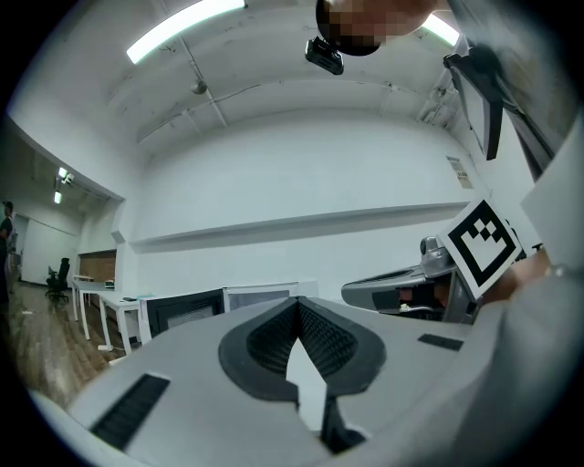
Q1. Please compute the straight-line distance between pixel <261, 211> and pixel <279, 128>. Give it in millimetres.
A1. That's roughly 1050 millimetres.

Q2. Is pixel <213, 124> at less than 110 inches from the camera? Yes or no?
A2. Yes.

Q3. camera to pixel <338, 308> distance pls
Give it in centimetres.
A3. Somewhere near 8.7 centimetres.

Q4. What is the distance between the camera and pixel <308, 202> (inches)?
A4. Roughly 42.7 inches.

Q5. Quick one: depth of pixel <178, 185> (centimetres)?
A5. Its depth is about 128.5 centimetres.

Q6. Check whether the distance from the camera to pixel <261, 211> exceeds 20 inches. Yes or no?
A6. Yes.

